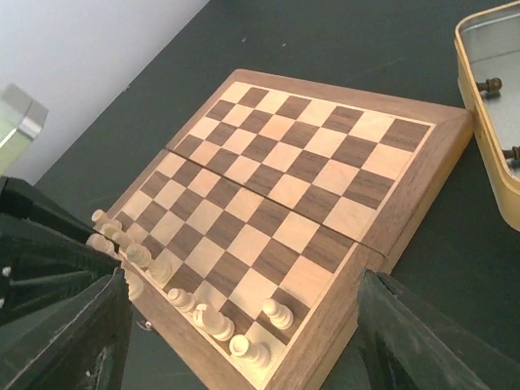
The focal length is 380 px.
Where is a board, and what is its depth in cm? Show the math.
Pixel: (294, 185)
Endpoints: (179, 354), (341, 88)
Span in pixels = √((341 − 179)² + (354 − 88)²) = 311 px
Actual span ≈ 28.6 cm
Depth = focal length × actual span ÷ span in pixels = 380 × 28.6 ÷ 311 = 34.9 cm
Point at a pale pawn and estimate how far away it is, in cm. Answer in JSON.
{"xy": [281, 317], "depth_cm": 25.6}
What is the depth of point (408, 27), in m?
0.44
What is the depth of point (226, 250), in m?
0.33
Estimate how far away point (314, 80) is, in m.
0.45
